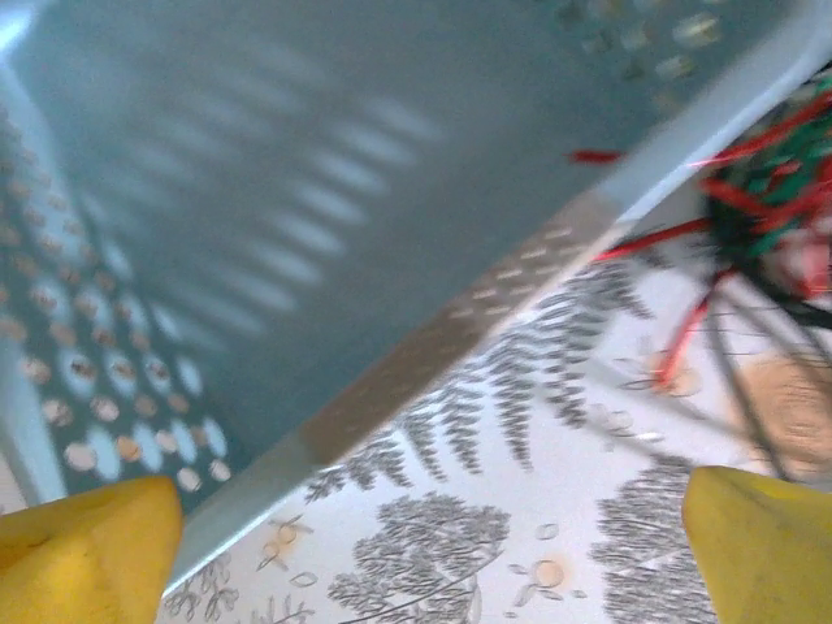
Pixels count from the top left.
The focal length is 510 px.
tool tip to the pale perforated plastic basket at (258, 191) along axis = 14.4 cm
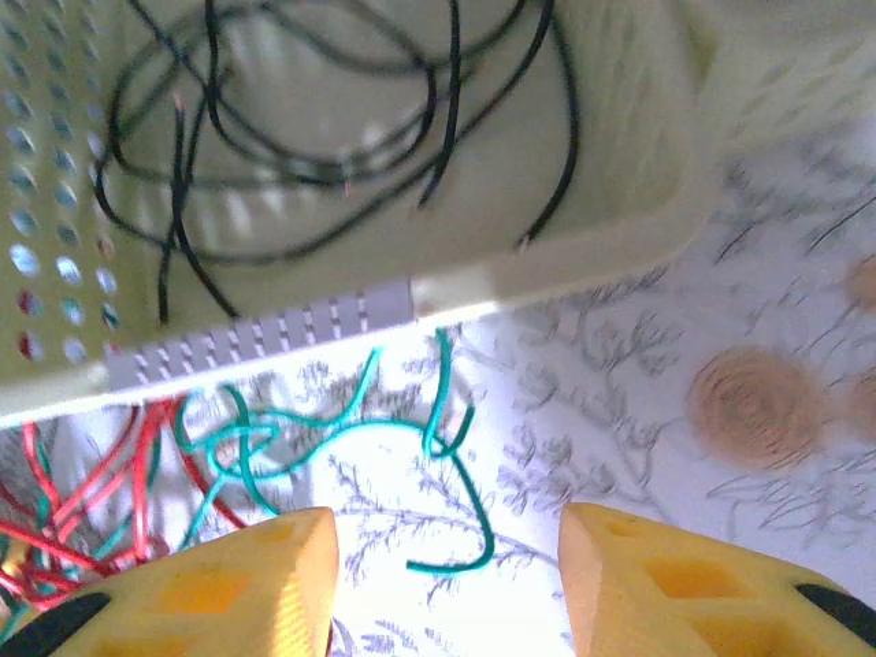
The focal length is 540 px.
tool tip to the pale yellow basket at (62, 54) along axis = 17.2 cm
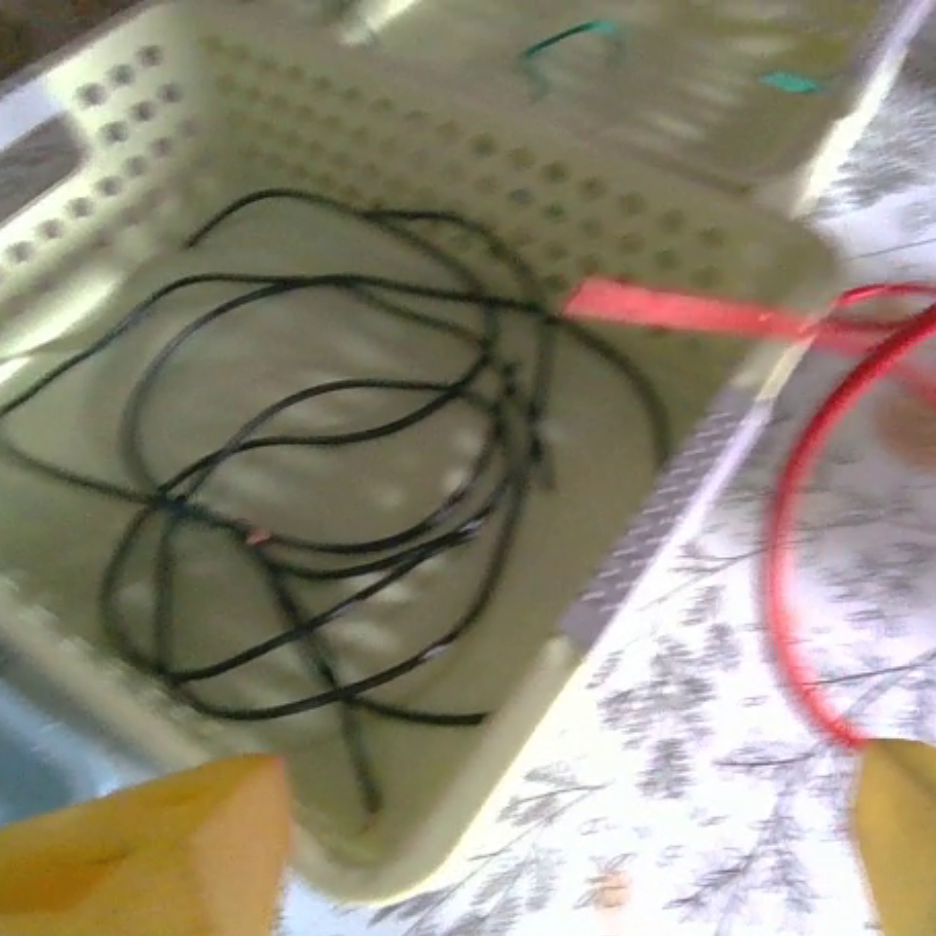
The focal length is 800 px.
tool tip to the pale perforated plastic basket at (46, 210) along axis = 25.6 cm
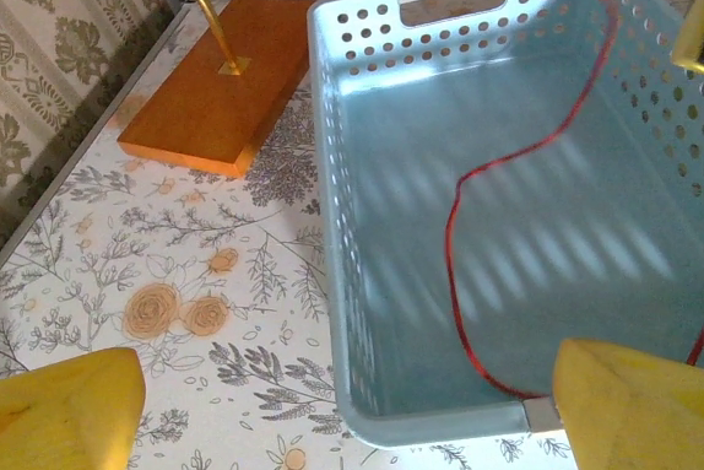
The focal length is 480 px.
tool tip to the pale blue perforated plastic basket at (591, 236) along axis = 17.2 cm
